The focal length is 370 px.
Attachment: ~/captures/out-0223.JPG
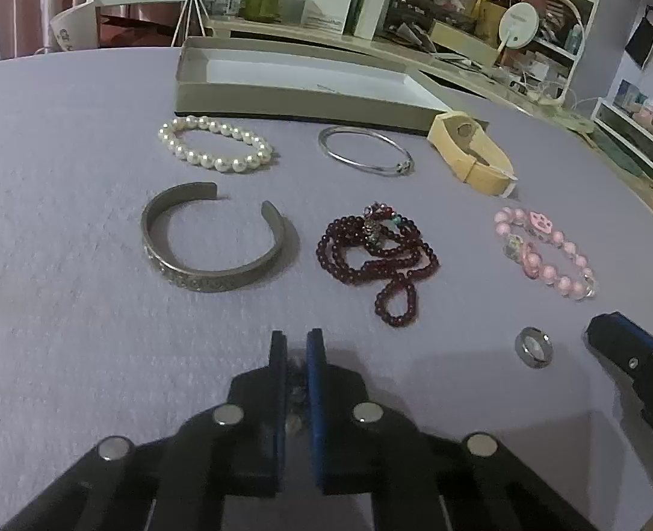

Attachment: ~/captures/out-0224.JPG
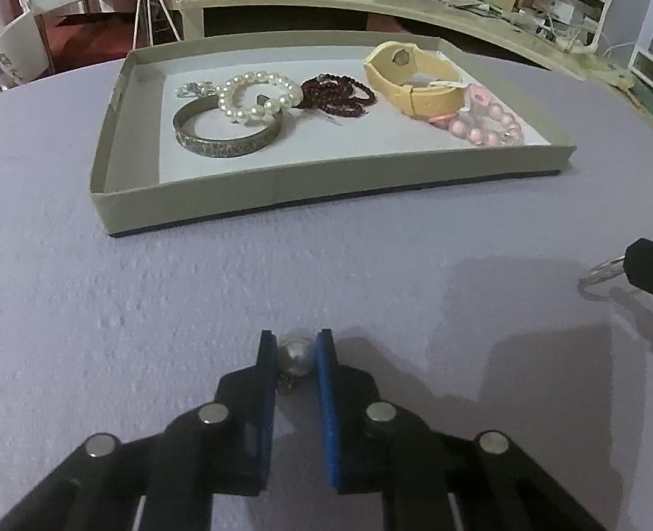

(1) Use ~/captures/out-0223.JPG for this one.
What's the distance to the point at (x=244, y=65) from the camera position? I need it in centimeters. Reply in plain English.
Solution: 37.3 cm or so.
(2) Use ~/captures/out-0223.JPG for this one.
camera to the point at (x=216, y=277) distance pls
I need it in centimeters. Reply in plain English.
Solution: About 14.3 cm.
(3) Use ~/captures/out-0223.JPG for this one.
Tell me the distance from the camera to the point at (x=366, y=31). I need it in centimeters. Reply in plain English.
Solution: It's about 80.6 cm away.
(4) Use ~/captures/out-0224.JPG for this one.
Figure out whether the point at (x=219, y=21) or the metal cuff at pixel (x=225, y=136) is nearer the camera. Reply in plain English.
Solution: The nearer one is the metal cuff at pixel (x=225, y=136).
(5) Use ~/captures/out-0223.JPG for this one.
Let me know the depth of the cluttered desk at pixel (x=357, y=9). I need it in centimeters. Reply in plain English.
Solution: The camera is 77.8 cm from the cluttered desk at pixel (x=357, y=9).
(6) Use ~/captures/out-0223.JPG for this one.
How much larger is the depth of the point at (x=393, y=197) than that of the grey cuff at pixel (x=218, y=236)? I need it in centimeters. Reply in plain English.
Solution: 6.2 cm more distance.
